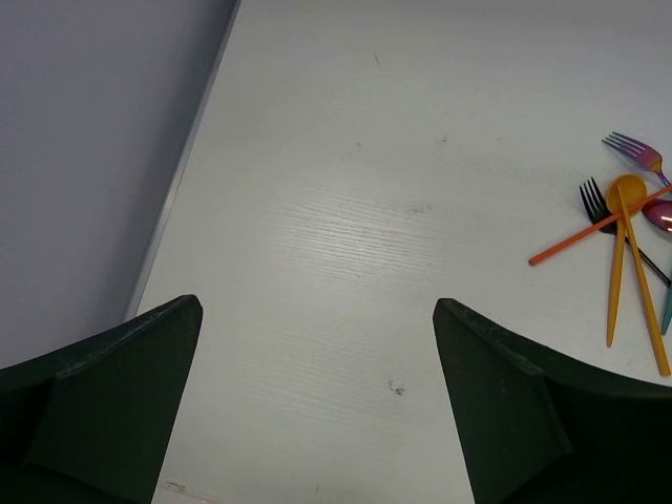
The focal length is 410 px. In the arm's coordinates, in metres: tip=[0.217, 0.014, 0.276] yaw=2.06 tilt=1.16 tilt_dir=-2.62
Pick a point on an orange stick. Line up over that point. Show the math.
Orange stick: pixel (641, 204)
Going straight down, the gripper lands at: (346, 350)
Error right in the image ≈ 0.297 m
Error up in the image ≈ 0.140 m
Image right, in the arm's axes = (cos(yaw), sin(yaw)) = (cos(2.06), sin(2.06)) = (-0.470, 0.883)
Image up, in the arm's axes = (-sin(yaw), cos(yaw)) = (-0.883, -0.470)
Move = error right × image right + error up × image up = 0.297 × (-0.470, 0.883) + 0.140 × (-0.883, -0.470) = (-0.263, 0.196) m
Goal = tip + move = (0.217, 0.014) + (-0.263, 0.196) = (-0.046, 0.210) m
Distance to move = √((-0.263)² + 0.196²) = 0.328 m
Lined up before moving (within 0.02 m)? 0.328 ≥ 0.02, so no
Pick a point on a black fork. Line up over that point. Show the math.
Black fork: pixel (599, 212)
Going straight down, the gripper lands at: (346, 350)
Error right in the image ≈ 0.260 m
Error up in the image ≈ 0.135 m
Image right, in the arm's axes = (cos(yaw), sin(yaw)) = (cos(2.06), sin(2.06)) = (-0.470, 0.883)
Image up, in the arm's axes = (-sin(yaw), cos(yaw)) = (-0.883, -0.470)
Move = error right × image right + error up × image up = 0.260 × (-0.470, 0.883) + 0.135 × (-0.883, -0.470) = (-0.241, 0.166) m
Goal = tip + move = (0.217, 0.014) + (-0.241, 0.166) = (-0.024, 0.180) m
Distance to move = √((-0.241)² + 0.166²) = 0.293 m
Lined up before moving (within 0.02 m)? 0.293 ≥ 0.02, so no
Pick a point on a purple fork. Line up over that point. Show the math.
Purple fork: pixel (649, 160)
Going straight down, the gripper lands at: (346, 350)
Error right in the image ≈ 0.312 m
Error up in the image ≈ 0.186 m
Image right, in the arm's axes = (cos(yaw), sin(yaw)) = (cos(2.06), sin(2.06)) = (-0.470, 0.883)
Image up, in the arm's axes = (-sin(yaw), cos(yaw)) = (-0.883, -0.470)
Move = error right × image right + error up × image up = 0.312 × (-0.470, 0.883) + 0.186 × (-0.883, -0.470) = (-0.311, 0.188) m
Goal = tip + move = (0.217, 0.014) + (-0.311, 0.188) = (-0.094, 0.202) m
Distance to move = √((-0.311)² + 0.188²) = 0.363 m
Lined up before moving (within 0.02 m)? 0.363 ≥ 0.02, so no
